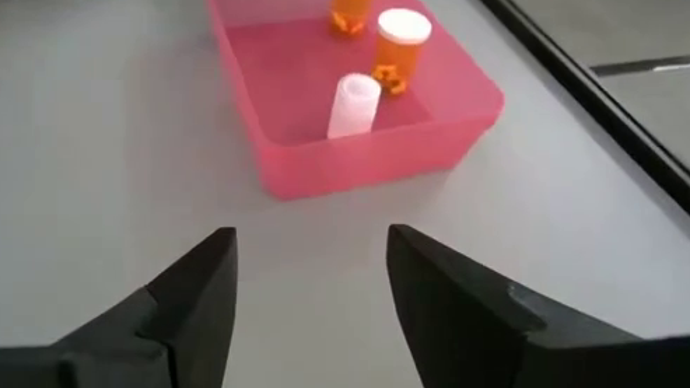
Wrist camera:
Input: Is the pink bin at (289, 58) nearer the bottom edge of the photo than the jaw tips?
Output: no
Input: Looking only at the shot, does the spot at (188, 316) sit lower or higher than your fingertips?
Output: lower
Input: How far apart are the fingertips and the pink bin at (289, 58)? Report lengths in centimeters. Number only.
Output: 36.5
